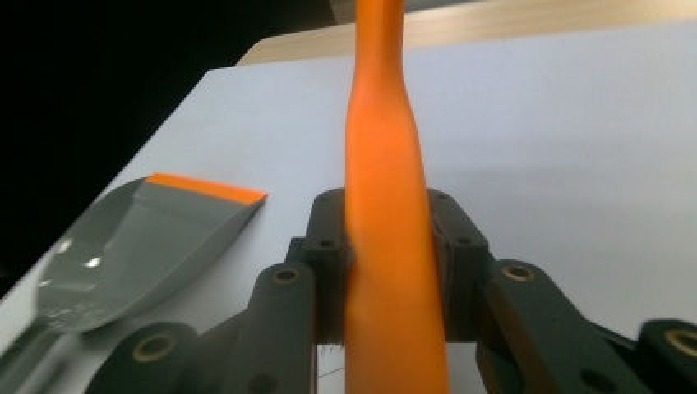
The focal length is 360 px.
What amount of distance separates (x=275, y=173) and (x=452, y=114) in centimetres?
14.8

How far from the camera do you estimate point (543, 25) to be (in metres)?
0.296

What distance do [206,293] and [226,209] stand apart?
0.069 m

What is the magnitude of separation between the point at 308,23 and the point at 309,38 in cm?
78.7

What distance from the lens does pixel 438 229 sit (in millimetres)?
86

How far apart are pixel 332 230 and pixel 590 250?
141 mm

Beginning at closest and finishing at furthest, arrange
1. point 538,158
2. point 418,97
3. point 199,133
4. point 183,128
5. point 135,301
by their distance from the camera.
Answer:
point 538,158
point 135,301
point 418,97
point 199,133
point 183,128

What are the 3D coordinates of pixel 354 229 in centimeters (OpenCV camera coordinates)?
(0.2, 0.8, 8.7)

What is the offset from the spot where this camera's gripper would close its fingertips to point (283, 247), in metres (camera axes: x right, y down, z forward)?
(-0.053, 0.028, 0.133)

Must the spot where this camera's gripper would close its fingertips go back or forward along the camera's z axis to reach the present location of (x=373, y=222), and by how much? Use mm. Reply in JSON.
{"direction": "back", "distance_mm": 26}

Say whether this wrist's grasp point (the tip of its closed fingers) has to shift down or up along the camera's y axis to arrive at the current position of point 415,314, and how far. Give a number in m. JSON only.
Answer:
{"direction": "down", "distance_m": 0.018}

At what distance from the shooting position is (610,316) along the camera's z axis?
0.476ft

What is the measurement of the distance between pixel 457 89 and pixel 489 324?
228 millimetres

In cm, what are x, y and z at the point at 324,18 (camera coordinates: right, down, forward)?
(-8.1, -61.6, 123.5)

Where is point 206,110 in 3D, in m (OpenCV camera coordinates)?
(-0.172, -0.104, 0.434)

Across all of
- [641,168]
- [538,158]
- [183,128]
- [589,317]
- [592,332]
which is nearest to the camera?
[592,332]

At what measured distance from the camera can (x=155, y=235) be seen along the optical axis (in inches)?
12.37

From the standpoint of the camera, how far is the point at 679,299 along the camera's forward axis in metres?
0.139

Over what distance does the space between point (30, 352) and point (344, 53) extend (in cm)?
37.5

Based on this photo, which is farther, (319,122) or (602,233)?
(319,122)

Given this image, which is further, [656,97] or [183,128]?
[183,128]

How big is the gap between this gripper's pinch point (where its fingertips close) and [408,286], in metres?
0.037

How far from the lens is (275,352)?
0.051 m

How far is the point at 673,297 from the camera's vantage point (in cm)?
14.0

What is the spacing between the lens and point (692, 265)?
14.4 centimetres

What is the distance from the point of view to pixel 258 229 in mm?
266

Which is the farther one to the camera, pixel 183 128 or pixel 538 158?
pixel 183 128
